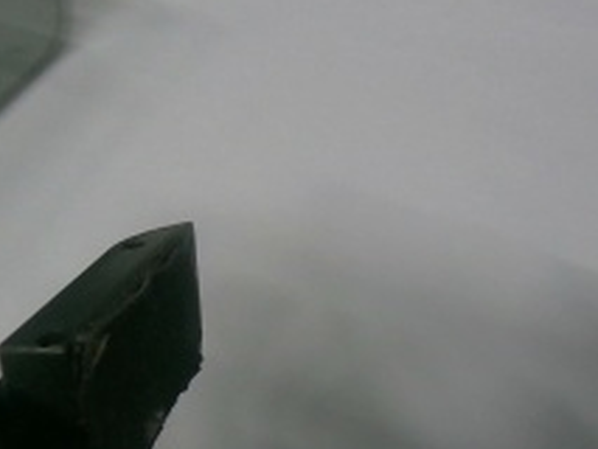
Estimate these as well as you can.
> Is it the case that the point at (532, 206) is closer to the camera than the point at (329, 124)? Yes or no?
yes
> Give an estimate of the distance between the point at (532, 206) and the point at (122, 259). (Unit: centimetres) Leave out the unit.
9.9
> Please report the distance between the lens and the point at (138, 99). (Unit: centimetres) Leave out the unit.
17.7
